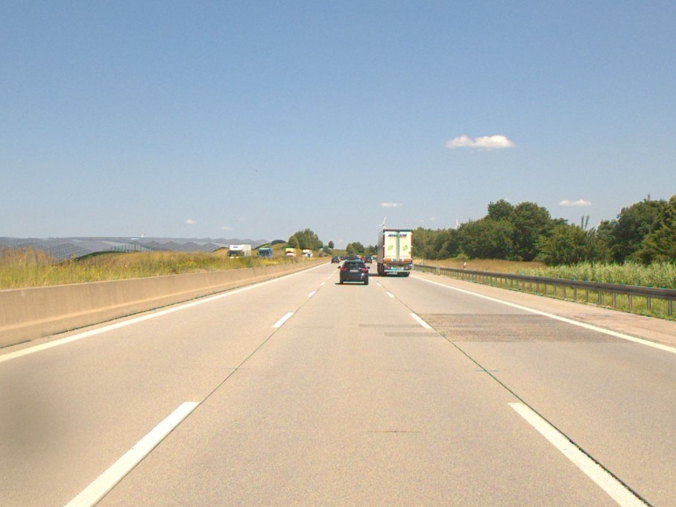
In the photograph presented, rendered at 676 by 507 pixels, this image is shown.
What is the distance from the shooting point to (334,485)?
21.8 feet

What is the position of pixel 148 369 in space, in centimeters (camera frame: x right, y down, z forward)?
(-263, 153, 1360)

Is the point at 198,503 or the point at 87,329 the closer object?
the point at 198,503

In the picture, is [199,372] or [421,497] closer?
[421,497]

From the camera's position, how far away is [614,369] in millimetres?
13859

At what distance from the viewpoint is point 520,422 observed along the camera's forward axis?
9.23 metres

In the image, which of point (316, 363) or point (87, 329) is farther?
point (87, 329)

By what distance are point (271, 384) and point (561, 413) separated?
377 centimetres

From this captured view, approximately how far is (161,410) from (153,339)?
28.8ft

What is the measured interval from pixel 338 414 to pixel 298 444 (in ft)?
5.35

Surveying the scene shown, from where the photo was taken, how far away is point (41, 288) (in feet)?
62.7

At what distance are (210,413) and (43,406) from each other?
1868 millimetres

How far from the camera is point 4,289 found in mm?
17818

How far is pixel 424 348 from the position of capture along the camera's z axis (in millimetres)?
16995

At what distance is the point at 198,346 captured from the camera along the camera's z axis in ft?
56.0

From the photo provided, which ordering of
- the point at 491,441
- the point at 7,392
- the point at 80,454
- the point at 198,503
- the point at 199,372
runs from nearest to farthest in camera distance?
the point at 198,503, the point at 80,454, the point at 491,441, the point at 7,392, the point at 199,372

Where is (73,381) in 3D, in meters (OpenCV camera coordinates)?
(-3.25, 1.51, 12.11)

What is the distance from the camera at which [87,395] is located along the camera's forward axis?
1097 centimetres

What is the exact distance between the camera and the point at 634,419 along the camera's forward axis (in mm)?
9448

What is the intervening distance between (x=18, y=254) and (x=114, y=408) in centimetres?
1062

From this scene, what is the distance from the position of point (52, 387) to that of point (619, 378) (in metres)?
7.24

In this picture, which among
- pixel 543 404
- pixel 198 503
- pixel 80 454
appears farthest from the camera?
pixel 543 404

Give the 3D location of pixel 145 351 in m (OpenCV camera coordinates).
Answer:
(-3.18, 1.54, 16.23)
